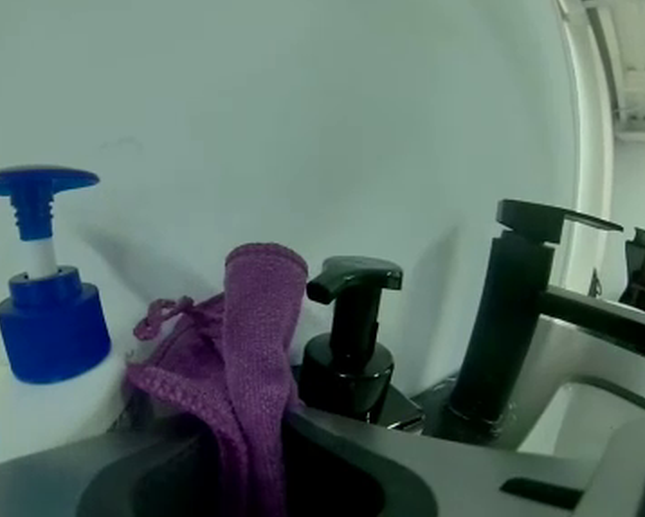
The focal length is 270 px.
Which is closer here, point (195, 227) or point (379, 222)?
point (195, 227)

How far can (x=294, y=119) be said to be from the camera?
139mm

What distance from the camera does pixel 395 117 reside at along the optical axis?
0.19m

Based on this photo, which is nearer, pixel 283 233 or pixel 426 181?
pixel 283 233

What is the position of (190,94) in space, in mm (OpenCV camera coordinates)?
(-56, -77, 104)

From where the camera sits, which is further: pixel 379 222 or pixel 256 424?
pixel 379 222

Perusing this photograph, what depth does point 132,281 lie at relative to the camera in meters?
0.10

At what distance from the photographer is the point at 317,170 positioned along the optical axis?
0.508ft

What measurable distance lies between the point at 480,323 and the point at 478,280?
12.6cm

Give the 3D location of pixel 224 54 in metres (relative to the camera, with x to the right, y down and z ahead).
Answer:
(-0.041, -0.100, 0.109)

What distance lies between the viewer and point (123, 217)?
95mm

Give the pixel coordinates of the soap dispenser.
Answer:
(350,352)

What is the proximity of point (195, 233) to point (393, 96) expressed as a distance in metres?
0.17

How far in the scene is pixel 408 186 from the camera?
20.7 centimetres

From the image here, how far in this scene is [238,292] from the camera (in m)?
0.10

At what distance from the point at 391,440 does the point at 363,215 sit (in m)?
0.14

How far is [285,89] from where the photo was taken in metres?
0.13

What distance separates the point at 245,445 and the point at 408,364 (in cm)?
21.1

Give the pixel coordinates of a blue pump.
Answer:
(45, 325)
